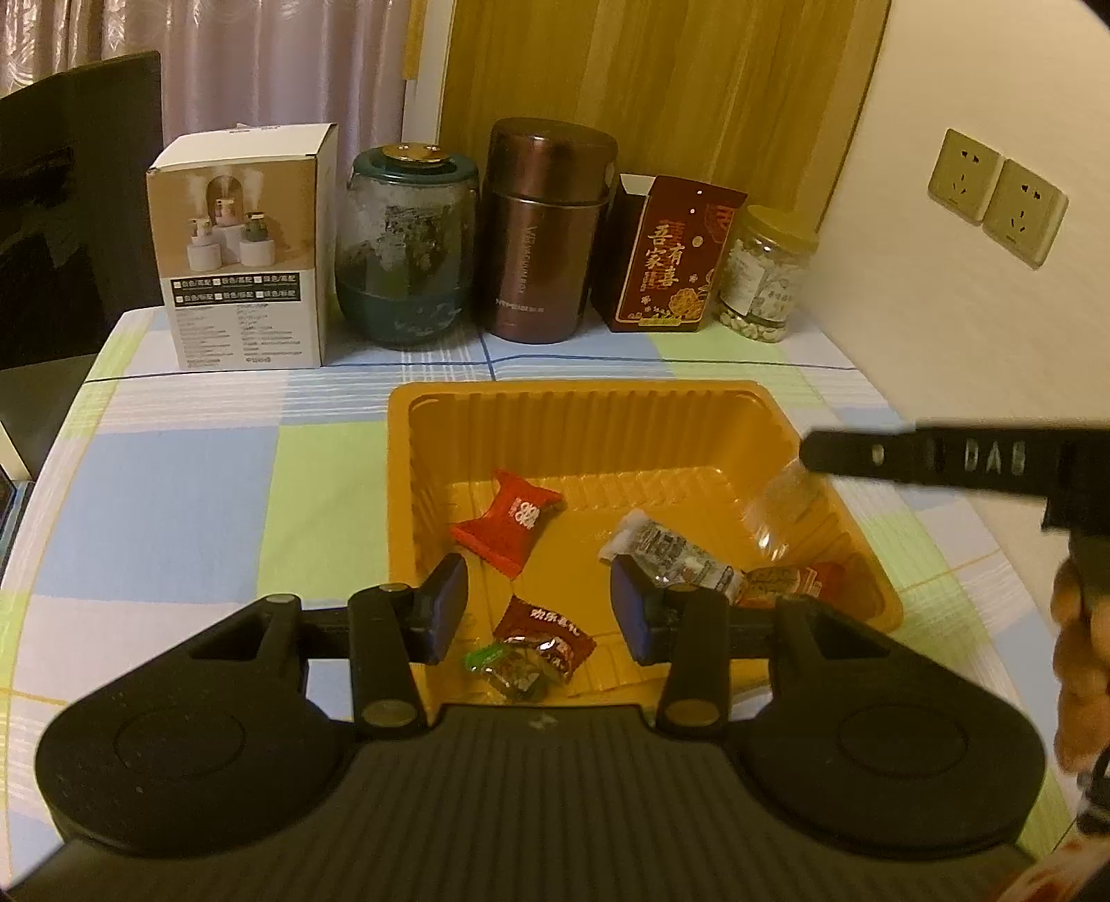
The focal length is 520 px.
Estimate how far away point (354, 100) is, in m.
0.96
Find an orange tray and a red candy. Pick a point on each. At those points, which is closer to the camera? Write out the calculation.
Orange tray: at (687, 452), depth ≈ 37.9 cm
Red candy: at (503, 537), depth ≈ 30.0 cm
Depths: 30.0 < 37.9
Answer: red candy
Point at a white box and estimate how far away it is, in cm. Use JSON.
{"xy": [241, 202], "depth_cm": 28.7}
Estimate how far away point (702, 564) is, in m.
0.29
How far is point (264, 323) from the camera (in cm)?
36.0
